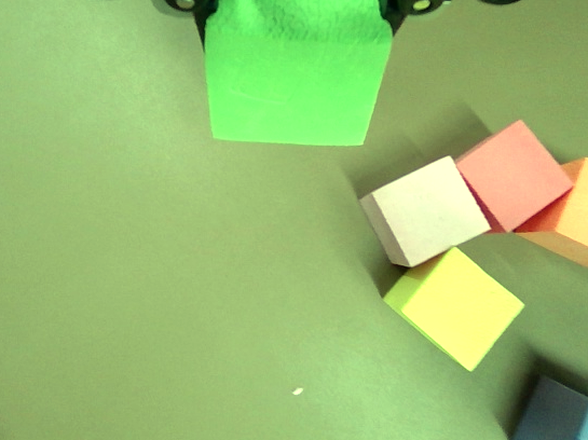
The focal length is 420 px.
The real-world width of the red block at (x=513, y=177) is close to 6.2 centimetres.
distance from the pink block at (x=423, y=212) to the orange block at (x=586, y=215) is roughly 11.2 centimetres
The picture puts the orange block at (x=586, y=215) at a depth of 29.0 centimetres.
